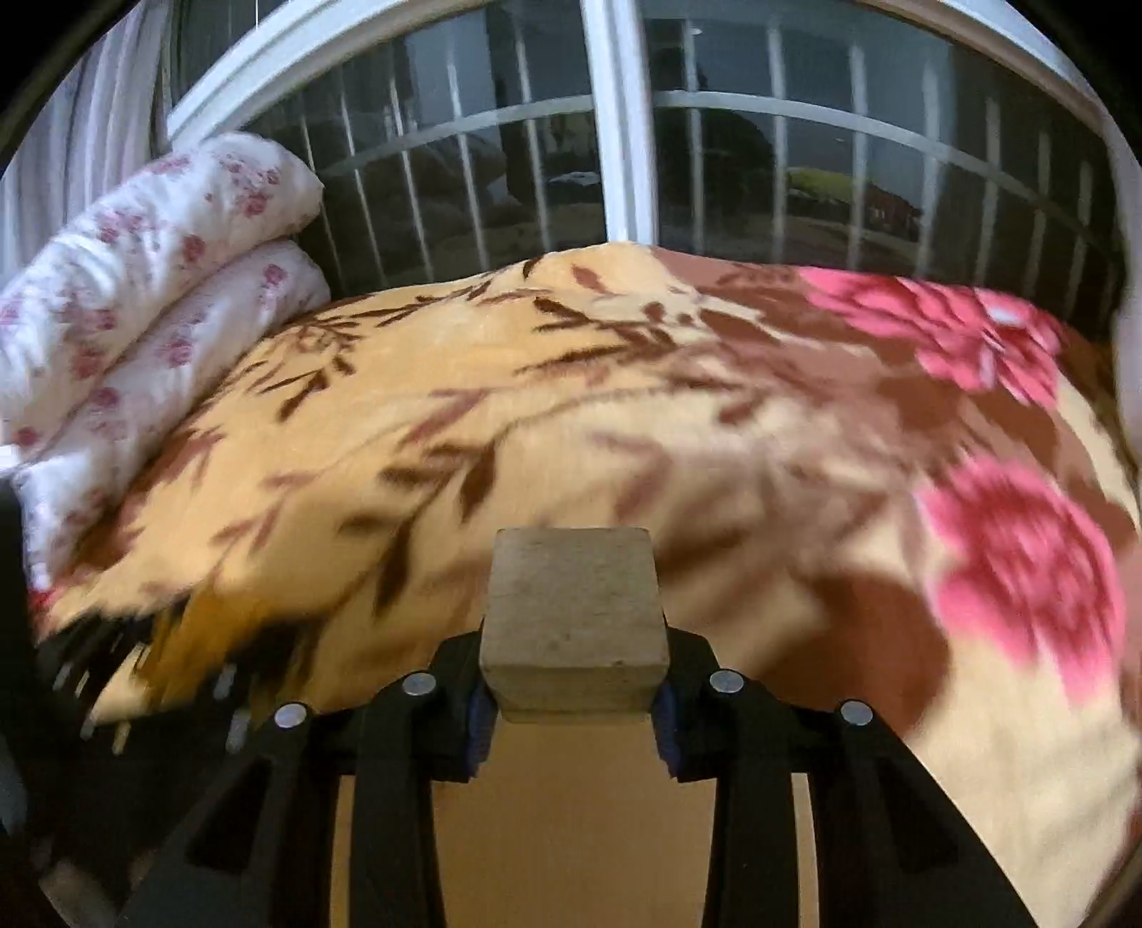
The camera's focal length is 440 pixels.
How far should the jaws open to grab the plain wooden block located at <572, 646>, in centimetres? 3.8 cm.
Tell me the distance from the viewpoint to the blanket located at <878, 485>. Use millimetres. 193 mm.
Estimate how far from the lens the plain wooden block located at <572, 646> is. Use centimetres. 8.5 cm.
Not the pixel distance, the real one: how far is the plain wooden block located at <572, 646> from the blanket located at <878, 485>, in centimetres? 19.8 cm.
